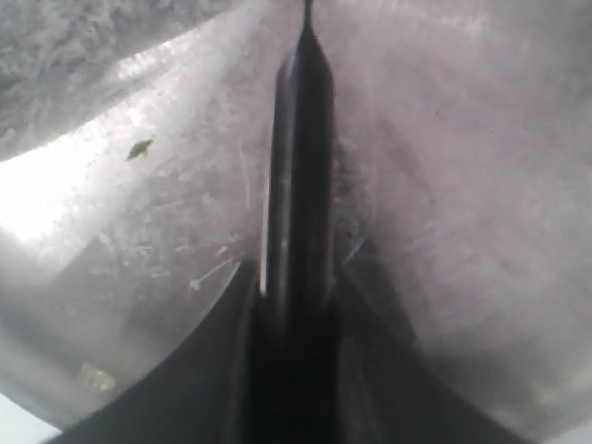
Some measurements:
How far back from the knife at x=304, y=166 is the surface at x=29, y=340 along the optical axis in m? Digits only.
0.030

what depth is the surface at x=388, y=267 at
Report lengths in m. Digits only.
0.136

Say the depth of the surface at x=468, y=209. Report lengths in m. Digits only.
0.133

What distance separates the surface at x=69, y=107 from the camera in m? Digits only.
0.138

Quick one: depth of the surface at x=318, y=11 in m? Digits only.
0.130

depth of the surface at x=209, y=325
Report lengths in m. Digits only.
0.093

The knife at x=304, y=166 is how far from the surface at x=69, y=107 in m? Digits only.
0.070

